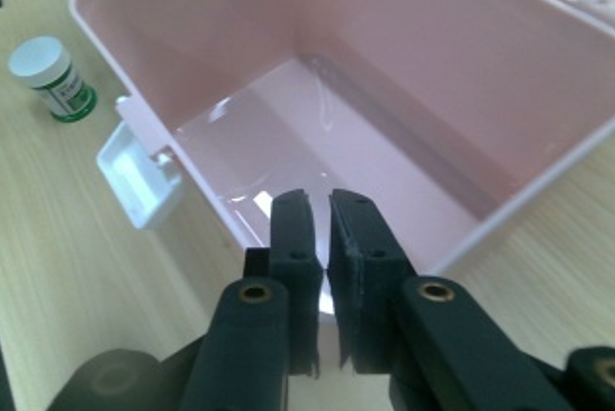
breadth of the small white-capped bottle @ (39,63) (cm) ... 3.3
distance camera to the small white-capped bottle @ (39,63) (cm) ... 30.0
